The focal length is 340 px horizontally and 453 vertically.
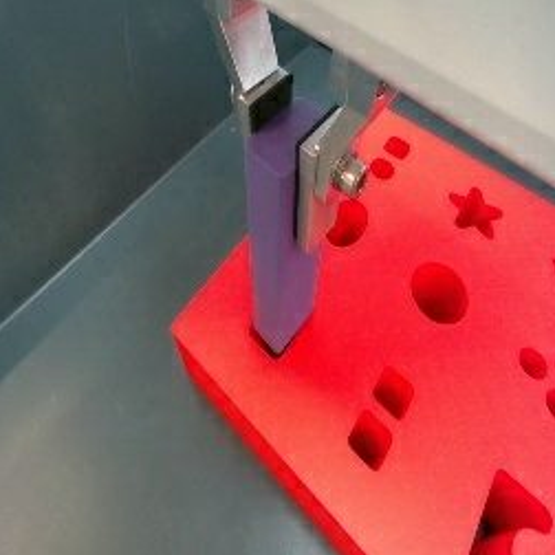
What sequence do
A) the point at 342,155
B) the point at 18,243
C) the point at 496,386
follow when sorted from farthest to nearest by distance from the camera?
the point at 18,243 → the point at 496,386 → the point at 342,155

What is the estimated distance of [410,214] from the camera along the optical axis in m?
0.243

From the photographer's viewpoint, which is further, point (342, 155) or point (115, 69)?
point (115, 69)

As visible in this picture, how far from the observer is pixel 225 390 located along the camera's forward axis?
187mm

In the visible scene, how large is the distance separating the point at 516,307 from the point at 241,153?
0.824ft

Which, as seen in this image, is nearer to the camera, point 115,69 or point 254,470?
point 254,470

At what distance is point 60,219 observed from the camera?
0.884 feet

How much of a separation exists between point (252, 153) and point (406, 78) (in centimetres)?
6.5

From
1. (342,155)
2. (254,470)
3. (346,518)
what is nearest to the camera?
(342,155)

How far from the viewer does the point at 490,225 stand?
241 millimetres

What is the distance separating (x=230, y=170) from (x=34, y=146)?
0.159 metres

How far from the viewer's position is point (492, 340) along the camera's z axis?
0.201 metres

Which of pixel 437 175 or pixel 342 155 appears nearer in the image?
pixel 342 155

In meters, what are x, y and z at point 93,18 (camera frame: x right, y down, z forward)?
(-0.136, -0.144, 0.249)

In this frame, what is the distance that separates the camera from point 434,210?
0.245 metres

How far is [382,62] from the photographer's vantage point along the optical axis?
0.242ft

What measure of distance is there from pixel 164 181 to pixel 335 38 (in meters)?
0.277

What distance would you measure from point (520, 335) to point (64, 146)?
0.327 metres

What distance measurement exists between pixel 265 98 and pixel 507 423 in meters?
0.173

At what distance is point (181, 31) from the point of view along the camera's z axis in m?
0.304

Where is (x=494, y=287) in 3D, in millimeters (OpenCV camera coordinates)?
(137, 5, 218)

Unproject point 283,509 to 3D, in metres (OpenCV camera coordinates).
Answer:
(0.003, 0.105, 0.206)

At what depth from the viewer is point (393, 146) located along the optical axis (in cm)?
28.4
